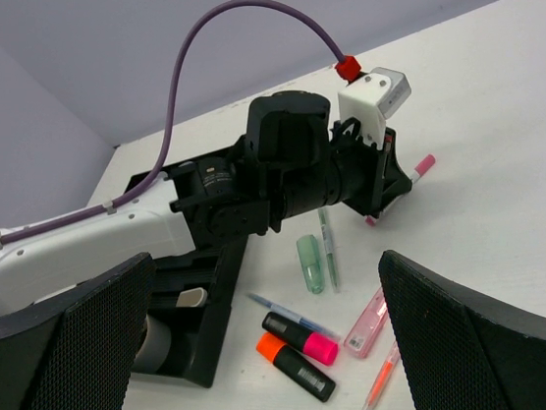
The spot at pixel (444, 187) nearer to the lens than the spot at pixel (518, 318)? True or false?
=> false
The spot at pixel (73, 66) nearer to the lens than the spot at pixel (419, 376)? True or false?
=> false
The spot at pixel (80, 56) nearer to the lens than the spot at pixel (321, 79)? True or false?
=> false
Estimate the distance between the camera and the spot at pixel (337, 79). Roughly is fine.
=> Close to 73 cm.
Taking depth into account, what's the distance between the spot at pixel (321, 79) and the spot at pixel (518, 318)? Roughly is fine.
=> Best guess: 72 cm.
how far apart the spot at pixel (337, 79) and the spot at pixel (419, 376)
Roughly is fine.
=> Close to 68 cm.
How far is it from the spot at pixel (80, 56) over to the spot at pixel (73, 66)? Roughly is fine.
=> About 4 cm.
